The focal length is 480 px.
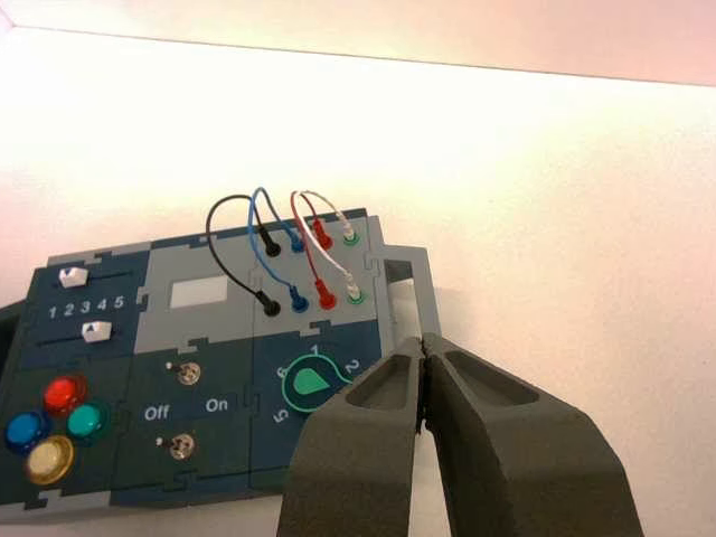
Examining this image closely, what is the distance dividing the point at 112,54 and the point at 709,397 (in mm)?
891

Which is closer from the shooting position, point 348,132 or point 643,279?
point 643,279

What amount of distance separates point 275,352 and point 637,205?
396 millimetres

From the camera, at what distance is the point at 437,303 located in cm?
46.4

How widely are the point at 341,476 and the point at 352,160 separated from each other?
20.77 inches

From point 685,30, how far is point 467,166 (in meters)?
0.28

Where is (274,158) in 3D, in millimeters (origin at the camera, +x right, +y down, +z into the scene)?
(-101, -136, 594)

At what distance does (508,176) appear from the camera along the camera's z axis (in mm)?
525

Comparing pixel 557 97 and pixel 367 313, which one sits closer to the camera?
pixel 367 313

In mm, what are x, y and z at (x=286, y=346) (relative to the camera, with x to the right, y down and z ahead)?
(-54, 60, 374)

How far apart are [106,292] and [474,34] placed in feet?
1.66

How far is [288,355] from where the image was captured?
0.37 metres

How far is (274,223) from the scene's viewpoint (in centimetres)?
43.5

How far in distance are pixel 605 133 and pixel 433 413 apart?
52.9cm

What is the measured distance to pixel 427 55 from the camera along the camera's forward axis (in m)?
0.63

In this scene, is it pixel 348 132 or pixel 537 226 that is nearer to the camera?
pixel 537 226

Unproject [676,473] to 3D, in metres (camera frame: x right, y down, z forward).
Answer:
(0.253, 0.164, 0.358)

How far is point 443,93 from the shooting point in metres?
0.61

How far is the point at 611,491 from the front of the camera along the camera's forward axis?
0.222 feet

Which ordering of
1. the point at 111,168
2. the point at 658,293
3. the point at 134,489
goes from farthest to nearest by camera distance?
the point at 111,168 → the point at 658,293 → the point at 134,489

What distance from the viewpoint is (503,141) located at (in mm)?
551

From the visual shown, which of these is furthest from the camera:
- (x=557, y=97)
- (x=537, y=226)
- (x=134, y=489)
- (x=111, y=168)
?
(x=111, y=168)

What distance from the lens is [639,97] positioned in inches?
21.70
